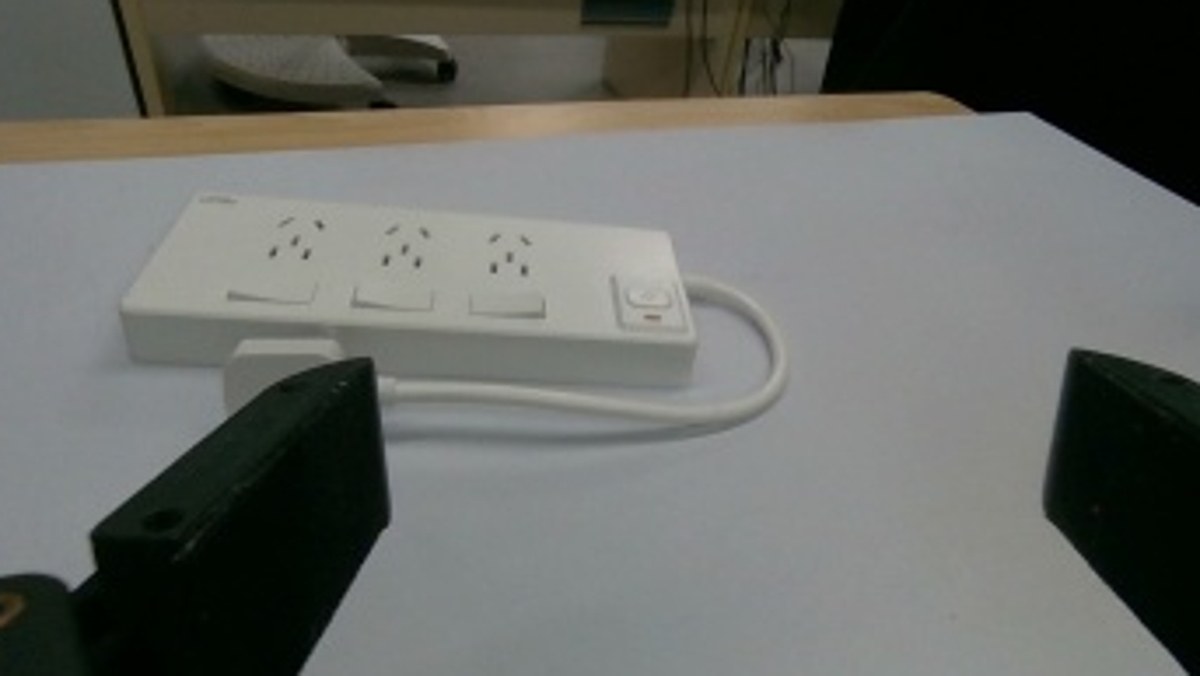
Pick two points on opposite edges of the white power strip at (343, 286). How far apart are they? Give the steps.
Real size ≈ 21.0 cm
Edge pixels: (143, 275), (687, 306)
Size in the image = sqrt((687 - 143)^2 + (306 - 275)^2) = 545 px
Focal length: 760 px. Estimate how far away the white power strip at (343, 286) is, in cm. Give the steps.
Depth = focal length * real size / size in the image = 760 * 21.0 / 545 = 29.3 cm
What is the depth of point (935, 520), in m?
0.286
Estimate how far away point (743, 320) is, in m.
0.363
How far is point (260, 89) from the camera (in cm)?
168.1
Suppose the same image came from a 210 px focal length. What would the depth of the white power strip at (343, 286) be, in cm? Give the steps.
Depth = focal length * real size / size in the image = 210 * 21.0 / 545 = 8.1 cm
